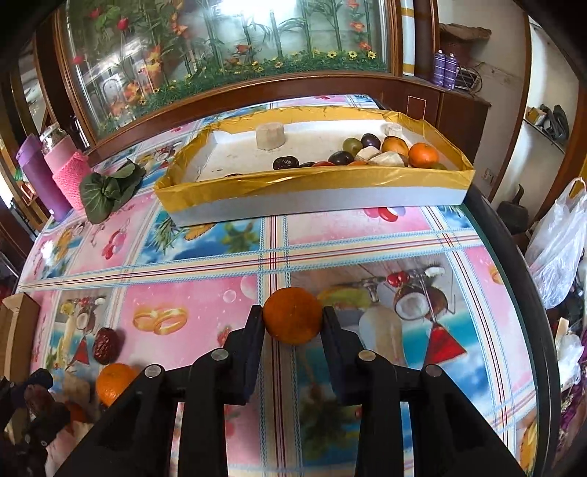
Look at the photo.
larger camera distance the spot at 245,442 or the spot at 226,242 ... The spot at 226,242.
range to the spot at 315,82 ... 0.84 meters.
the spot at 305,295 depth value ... 0.12 meters.
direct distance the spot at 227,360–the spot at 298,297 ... 0.05 meters.
